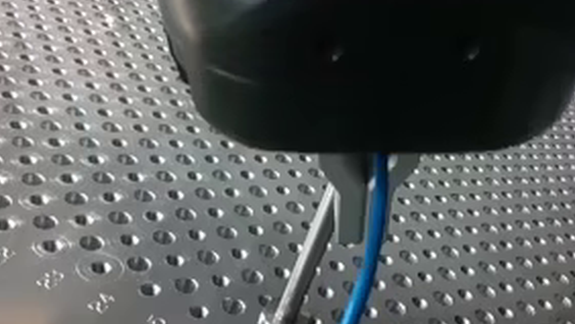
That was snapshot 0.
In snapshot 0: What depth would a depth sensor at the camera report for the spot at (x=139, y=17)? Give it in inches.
The depth of the spot at (x=139, y=17) is 18 inches.
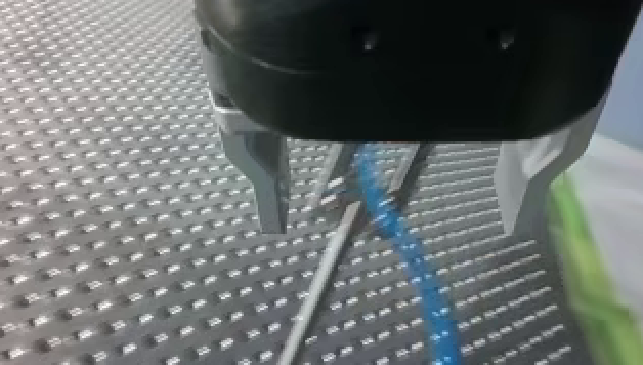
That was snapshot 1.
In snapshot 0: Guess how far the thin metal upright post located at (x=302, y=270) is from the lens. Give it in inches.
The range from the camera to the thin metal upright post located at (x=302, y=270) is 8 inches.
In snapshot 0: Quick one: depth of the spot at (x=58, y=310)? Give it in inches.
In camera coordinates, the spot at (x=58, y=310) has a depth of 8 inches.
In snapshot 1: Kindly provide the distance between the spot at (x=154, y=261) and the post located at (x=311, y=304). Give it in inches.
The Euclidean distance from the spot at (x=154, y=261) to the post located at (x=311, y=304) measures 5 inches.
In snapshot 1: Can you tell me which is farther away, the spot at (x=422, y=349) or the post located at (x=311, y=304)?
Between the spot at (x=422, y=349) and the post located at (x=311, y=304), the one lying at greater depth is the spot at (x=422, y=349).
